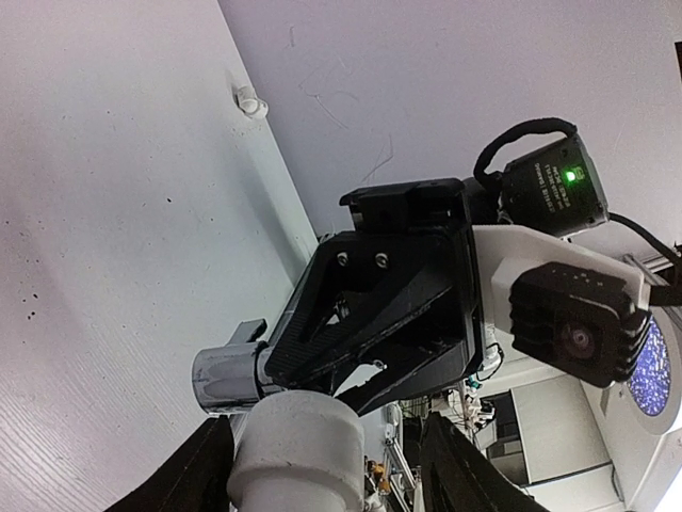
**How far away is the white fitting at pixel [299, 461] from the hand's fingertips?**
Approximately 0.025 meters.

